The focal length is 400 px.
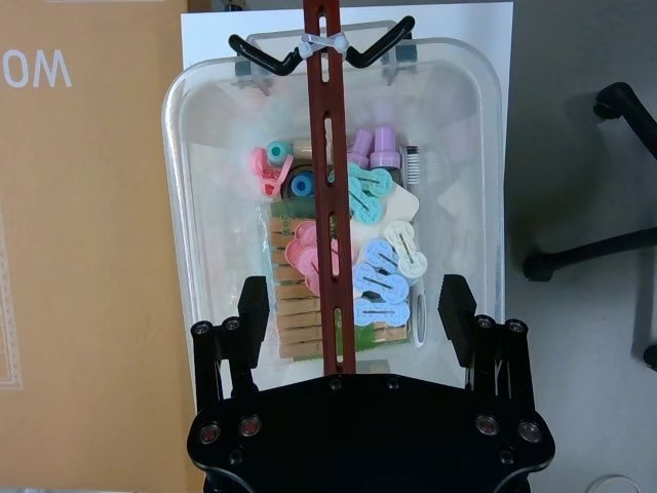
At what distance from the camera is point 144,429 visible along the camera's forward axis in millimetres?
483

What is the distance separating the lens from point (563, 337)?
3.138 ft

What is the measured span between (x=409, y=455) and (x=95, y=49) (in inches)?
19.05

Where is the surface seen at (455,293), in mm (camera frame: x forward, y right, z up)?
(168, 54, -19)

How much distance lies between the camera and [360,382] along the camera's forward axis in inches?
4.78

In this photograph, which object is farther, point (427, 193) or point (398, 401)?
point (427, 193)

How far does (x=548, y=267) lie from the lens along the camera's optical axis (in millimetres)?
893

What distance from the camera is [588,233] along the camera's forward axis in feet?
3.04

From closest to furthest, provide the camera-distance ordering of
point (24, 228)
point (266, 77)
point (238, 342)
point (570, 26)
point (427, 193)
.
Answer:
point (238, 342)
point (266, 77)
point (427, 193)
point (24, 228)
point (570, 26)

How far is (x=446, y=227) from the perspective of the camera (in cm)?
37.0

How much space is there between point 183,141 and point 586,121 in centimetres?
94.8

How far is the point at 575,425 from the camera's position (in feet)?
3.26

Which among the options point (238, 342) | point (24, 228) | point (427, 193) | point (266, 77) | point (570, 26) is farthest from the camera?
point (570, 26)

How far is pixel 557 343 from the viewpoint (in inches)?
37.80

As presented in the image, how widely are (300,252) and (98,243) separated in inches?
10.18

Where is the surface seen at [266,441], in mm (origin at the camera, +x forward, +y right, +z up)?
(105, -16, -51)

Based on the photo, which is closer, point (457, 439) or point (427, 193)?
point (457, 439)

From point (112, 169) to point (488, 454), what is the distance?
45.3cm

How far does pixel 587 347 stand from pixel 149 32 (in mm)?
1081

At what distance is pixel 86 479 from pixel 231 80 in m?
0.53

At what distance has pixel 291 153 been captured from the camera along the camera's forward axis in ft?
1.17

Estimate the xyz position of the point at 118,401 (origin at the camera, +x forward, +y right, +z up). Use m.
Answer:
(0.479, -0.250, -0.185)

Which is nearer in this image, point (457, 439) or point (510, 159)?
point (457, 439)
